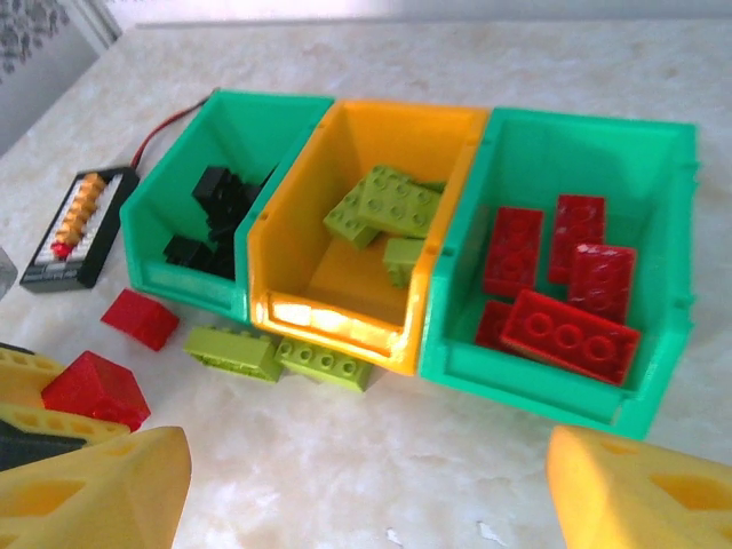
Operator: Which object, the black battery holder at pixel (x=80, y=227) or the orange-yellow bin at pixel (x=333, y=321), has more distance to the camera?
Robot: the black battery holder
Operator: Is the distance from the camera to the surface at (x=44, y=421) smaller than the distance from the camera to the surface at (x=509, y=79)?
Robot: yes
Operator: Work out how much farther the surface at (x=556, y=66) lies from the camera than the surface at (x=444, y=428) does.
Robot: 0.154 m
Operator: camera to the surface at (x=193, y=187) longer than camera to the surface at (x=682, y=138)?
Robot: yes
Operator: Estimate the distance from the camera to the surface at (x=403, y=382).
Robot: 0.299 m
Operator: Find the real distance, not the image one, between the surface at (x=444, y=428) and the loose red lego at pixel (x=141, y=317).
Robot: 0.234 m
